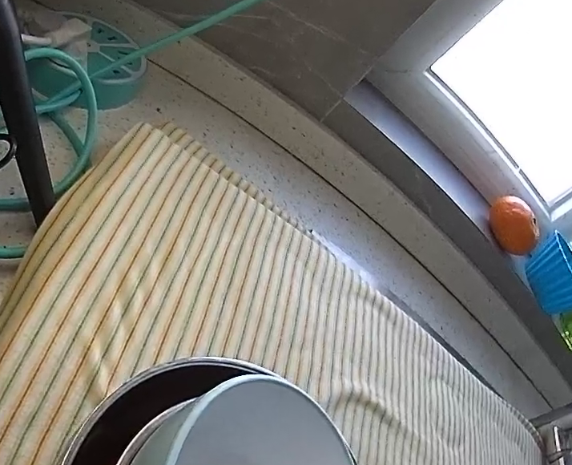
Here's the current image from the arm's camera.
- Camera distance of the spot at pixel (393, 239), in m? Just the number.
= 0.587
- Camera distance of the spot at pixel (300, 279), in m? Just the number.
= 0.366
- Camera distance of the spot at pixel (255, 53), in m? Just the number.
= 0.484
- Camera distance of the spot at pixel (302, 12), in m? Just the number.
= 0.451
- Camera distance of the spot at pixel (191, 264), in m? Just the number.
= 0.299
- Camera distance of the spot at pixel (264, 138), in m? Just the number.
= 0.523
